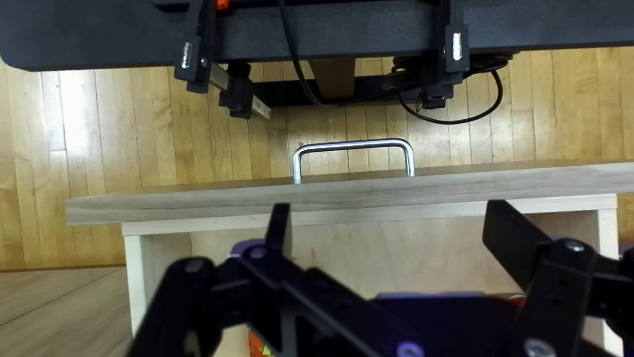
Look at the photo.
Input: Need to know the nearer one: the spot at (349, 291) or the spot at (176, 131).
Output: the spot at (349, 291)
Input: Please tell me whether the spot at (460, 49) or the spot at (132, 149) is farther from the camera.
Output: the spot at (132, 149)
Input: Depth to the spot at (278, 249), please. (Unit: meters)
Output: 0.123 meters
Input: Looking at this photo, what's the depth of the spot at (114, 81), in meters?
Output: 1.134 meters
Input: Give me the depth of the spot at (577, 71). (Unit: meters)
Output: 1.052 meters
Input: What's the straight distance from the spot at (577, 71) over to the spot at (114, 81), in meters?
Output: 1.388 meters
